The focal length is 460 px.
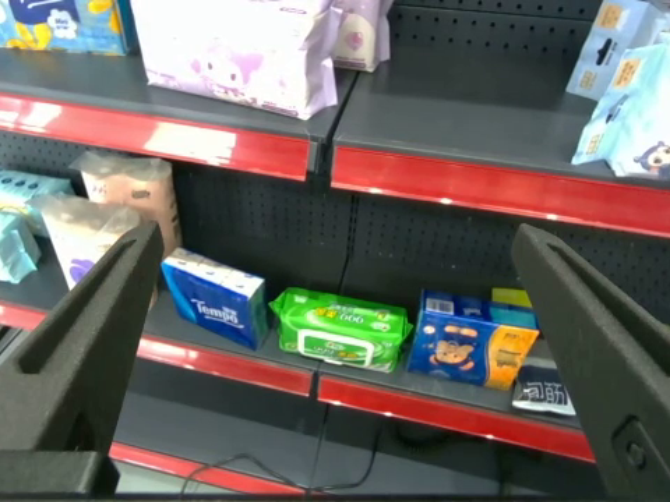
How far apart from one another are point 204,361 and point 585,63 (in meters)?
0.621

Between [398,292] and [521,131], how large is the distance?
16.05 inches

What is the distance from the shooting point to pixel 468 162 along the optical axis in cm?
42.4

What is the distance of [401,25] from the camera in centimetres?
61.6

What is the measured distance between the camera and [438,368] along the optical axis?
683 mm

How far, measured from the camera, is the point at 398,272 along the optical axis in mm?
851

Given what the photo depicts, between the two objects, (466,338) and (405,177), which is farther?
(466,338)

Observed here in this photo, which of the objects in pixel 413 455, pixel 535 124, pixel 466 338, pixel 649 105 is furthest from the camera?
pixel 413 455

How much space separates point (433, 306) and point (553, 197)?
0.250 m

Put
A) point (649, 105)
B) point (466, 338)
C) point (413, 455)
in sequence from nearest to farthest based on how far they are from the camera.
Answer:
1. point (649, 105)
2. point (466, 338)
3. point (413, 455)

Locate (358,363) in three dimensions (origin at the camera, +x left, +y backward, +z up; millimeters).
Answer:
(-32, -674, -165)

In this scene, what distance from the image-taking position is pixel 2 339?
3.573ft

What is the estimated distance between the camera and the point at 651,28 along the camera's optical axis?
45.8 centimetres

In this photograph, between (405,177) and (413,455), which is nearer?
(405,177)

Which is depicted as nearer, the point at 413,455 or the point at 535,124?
the point at 535,124

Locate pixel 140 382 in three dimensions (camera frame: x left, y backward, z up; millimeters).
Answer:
(422, -962, -285)

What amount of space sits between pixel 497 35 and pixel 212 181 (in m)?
0.503

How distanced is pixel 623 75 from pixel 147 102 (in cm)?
42.6

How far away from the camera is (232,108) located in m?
0.466

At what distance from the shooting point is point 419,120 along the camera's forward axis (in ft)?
1.549

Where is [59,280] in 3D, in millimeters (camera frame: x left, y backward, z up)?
(465, -742, -51)

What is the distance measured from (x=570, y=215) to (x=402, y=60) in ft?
0.972

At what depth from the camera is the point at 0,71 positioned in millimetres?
486
